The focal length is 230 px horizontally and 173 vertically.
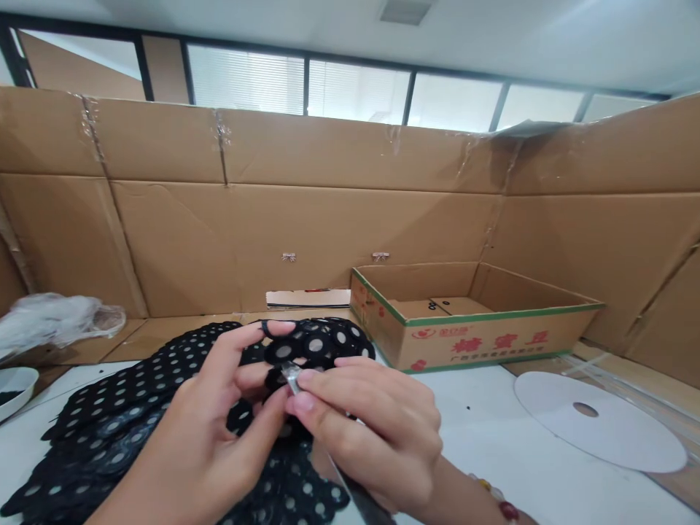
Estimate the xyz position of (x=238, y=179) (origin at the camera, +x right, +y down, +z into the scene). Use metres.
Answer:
(-0.238, -0.233, 0.465)

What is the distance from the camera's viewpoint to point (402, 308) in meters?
0.709

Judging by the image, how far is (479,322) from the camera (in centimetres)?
44.1

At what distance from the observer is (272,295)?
2.748 ft

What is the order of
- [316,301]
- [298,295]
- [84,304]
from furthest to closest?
[298,295] > [316,301] > [84,304]

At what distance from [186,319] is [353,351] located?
1.914 ft

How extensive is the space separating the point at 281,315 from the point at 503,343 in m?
0.488

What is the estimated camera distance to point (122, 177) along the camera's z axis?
16.08 inches

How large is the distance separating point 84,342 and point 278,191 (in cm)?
60.0

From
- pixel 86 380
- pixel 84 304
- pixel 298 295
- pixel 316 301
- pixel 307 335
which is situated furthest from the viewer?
pixel 298 295

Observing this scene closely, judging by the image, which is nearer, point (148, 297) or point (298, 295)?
point (148, 297)

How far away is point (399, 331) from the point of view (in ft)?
1.377

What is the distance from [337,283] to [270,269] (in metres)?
0.193

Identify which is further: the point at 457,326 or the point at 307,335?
the point at 457,326

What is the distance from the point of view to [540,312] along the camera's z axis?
1.537ft

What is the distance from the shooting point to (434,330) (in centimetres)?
41.9

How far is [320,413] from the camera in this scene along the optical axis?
0.114 m

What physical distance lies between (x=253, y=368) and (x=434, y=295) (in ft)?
2.317

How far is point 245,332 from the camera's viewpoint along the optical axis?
5.16 inches

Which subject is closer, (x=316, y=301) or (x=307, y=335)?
(x=307, y=335)

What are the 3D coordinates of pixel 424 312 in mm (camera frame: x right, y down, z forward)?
(204, 187, 692)

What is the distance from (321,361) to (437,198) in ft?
1.984

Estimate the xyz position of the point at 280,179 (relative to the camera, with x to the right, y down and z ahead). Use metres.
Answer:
(-0.155, -0.241, 0.490)
